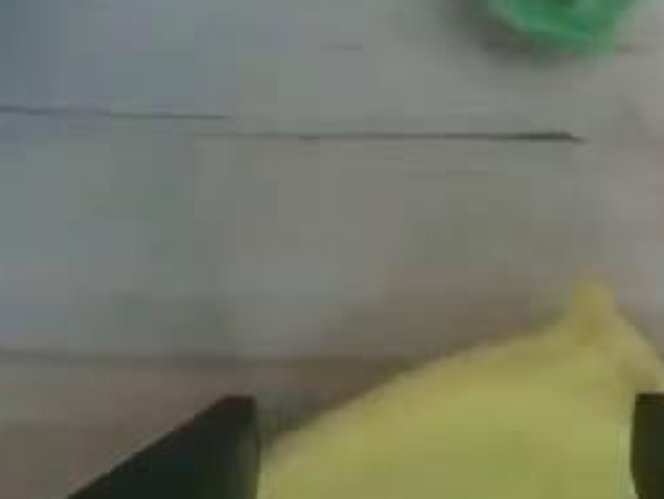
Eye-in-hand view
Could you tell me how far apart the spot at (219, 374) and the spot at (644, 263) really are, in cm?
About 5.9 cm
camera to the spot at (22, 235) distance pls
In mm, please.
About 107 mm
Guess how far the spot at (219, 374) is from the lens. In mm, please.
About 112 mm
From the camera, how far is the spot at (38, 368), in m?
About 0.110 m
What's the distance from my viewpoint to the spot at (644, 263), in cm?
About 11.5 cm
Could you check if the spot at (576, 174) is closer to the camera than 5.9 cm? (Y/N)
N
